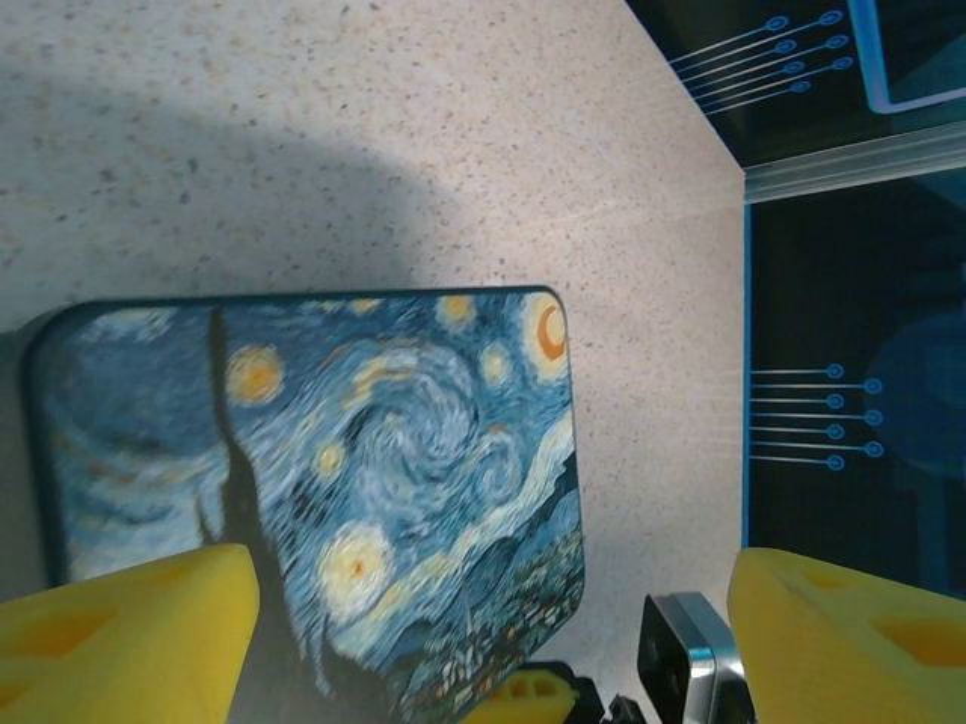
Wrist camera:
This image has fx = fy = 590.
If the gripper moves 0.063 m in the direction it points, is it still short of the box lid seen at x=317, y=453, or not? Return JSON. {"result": false}
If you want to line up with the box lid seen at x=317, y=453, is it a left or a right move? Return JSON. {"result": "left"}
